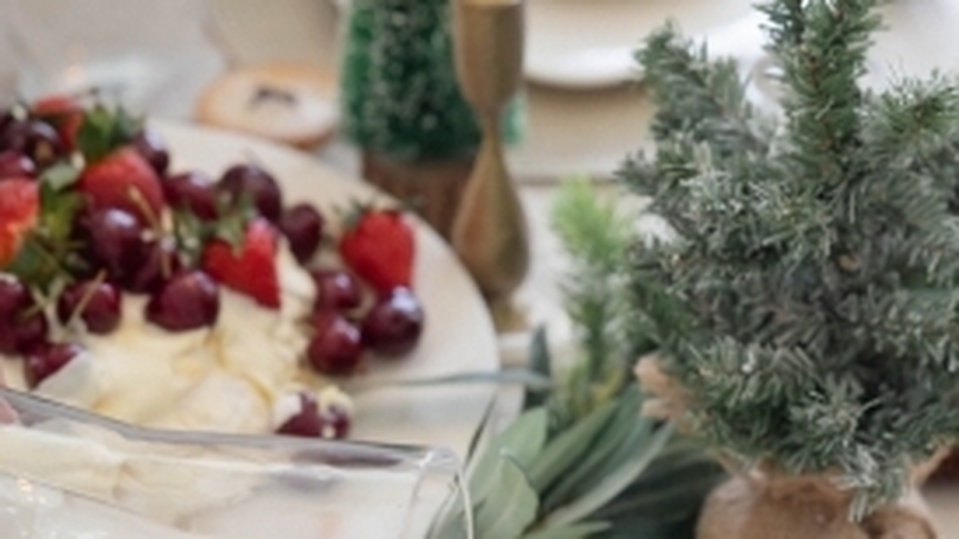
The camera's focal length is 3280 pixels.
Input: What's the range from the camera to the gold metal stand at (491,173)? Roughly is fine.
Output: approx. 1.3m
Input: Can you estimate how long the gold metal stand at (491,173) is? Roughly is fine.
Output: approx. 0.1m
